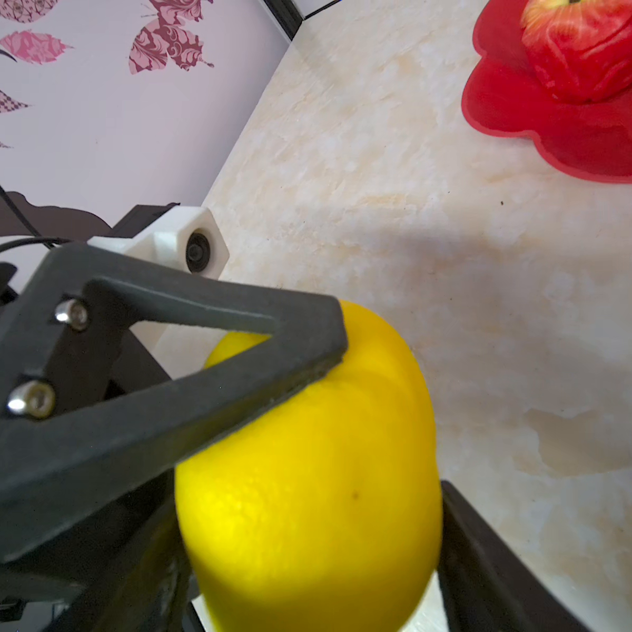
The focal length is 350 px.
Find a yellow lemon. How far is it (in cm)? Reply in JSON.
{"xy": [309, 501], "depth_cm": 6.6}
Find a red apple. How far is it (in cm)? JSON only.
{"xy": [593, 42], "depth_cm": 19.0}
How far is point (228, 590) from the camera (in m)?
0.07
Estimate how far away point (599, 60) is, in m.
0.20
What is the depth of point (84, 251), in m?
0.09
